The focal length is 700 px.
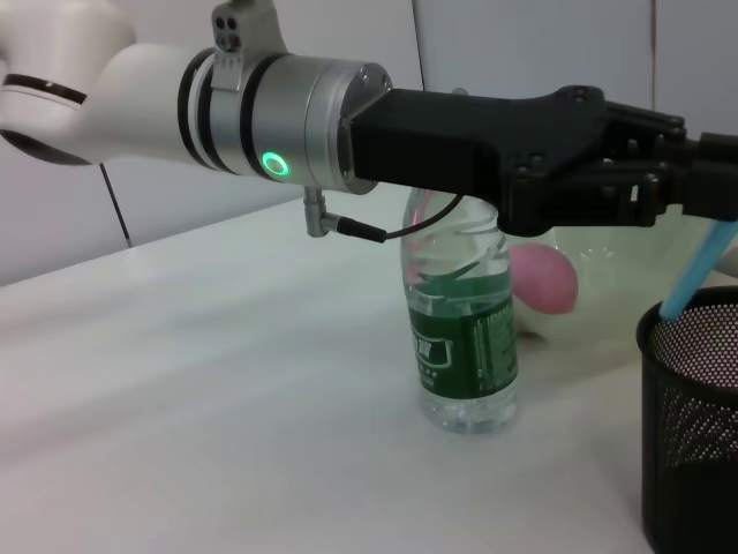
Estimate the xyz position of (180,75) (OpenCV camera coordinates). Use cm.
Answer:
(-9.4, -9.7, 33.6)

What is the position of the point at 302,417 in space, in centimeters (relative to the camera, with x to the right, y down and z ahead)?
(-4.8, 9.0, 45.2)

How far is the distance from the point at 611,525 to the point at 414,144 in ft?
0.663

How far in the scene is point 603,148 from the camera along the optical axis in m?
0.281

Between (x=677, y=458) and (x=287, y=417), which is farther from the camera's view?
(x=287, y=417)

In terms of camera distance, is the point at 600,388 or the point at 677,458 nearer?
the point at 677,458

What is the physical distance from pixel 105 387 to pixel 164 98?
271 millimetres

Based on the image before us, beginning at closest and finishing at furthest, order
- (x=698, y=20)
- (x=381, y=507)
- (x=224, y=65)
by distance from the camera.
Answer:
1. (x=224, y=65)
2. (x=381, y=507)
3. (x=698, y=20)

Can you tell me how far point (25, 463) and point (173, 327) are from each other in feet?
0.566

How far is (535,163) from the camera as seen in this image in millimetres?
268

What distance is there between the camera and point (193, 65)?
337 mm

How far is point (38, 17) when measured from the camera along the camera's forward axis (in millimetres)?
355

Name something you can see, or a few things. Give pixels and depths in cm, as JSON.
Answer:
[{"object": "holder", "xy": [693, 428], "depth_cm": 26.4}, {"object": "bottle", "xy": [464, 335], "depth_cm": 37.4}, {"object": "pink peach", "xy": [542, 277], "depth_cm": 46.5}]

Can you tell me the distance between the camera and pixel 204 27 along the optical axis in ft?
2.488

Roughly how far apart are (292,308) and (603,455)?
0.986 ft

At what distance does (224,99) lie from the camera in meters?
0.324

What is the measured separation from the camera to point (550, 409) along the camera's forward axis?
42.0cm

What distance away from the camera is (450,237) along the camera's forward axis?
36.0 cm
